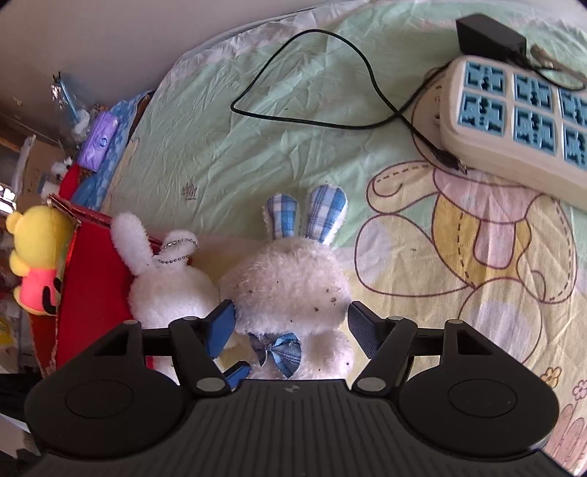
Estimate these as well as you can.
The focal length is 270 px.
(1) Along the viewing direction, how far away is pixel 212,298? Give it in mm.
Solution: 205 millimeters or so.
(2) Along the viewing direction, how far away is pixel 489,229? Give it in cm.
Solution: Roughly 14.9 centimeters from the viewpoint.
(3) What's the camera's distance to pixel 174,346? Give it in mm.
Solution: That's 72 millimeters.
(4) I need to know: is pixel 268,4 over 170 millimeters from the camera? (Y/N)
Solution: Y
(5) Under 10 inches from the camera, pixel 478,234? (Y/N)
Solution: Y
